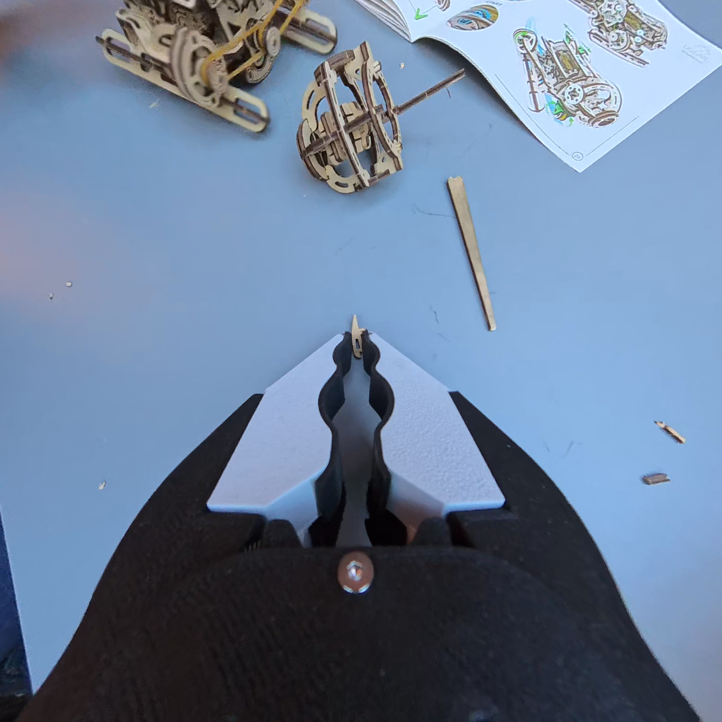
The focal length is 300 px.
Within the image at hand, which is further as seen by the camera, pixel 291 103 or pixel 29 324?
pixel 291 103

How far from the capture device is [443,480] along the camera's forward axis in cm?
6.9

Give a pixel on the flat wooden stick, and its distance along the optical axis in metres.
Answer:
(470, 250), 0.165 metres

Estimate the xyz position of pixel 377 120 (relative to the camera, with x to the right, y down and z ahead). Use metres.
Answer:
(0.008, -0.112, 0.141)

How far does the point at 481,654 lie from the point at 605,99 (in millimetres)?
287

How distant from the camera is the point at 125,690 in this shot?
1.53 inches

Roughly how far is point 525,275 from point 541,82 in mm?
134

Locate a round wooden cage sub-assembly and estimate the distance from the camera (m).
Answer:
(351,121), 0.144 m

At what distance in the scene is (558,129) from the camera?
0.609ft

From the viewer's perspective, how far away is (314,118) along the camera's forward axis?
16.2cm

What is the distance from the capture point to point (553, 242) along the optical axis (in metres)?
0.167

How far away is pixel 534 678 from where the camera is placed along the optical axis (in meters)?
0.040

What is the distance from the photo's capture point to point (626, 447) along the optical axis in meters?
0.138

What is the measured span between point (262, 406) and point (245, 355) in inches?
3.03

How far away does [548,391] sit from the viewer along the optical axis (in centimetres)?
14.7

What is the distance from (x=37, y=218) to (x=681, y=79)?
41.3 cm

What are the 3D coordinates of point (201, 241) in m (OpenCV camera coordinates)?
(-0.094, -0.070, 0.178)

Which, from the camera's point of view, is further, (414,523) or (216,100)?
(216,100)

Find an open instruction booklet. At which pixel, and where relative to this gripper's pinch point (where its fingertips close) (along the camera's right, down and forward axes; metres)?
(566, 78), offset (0.132, -0.166, 0.039)

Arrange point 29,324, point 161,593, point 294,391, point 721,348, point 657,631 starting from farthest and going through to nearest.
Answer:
point 29,324 → point 721,348 → point 657,631 → point 294,391 → point 161,593
